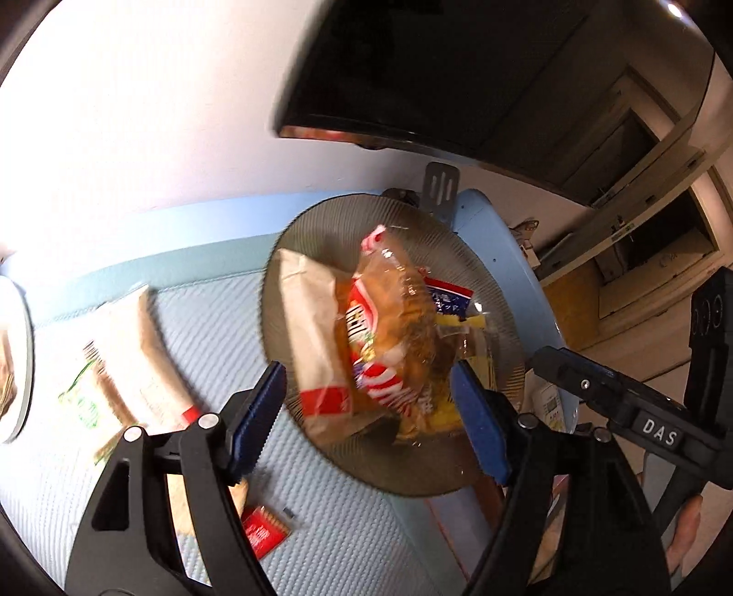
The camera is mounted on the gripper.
What is the depth separation between the striped bag near column 394, row 330 and the surface at column 208, row 211, the farther of the two?
A: 0.088 m B: 0.043 m
=> A: 0.088 m
Given the surface at column 355, row 134 and the surface at column 413, row 220, return the one closer to the camera.
A: the surface at column 413, row 220 B: the surface at column 355, row 134
=> B: the surface at column 355, row 134
Give the depth of the surface at column 208, row 369 relative to the camera.
A: 0.122 m B: 0.174 m
=> B: 0.174 m
what's the real distance the surface at column 208, row 211 to the striped bag near column 394, row 330
A: 0.212 m B: 0.383 m
=> A: 0.212 m
Depth reading at the surface at column 573, row 426?
A: 0.150 m B: 0.278 m
=> B: 0.278 m
How far is the surface at column 413, row 220 to the surface at column 355, row 134?
A: 0.162 m B: 0.271 m
=> A: 0.162 m
Who's farther from the camera here, the surface at column 285, row 335 or the surface at column 249, row 166?
A: the surface at column 285, row 335 B: the surface at column 249, row 166
=> B: the surface at column 249, row 166
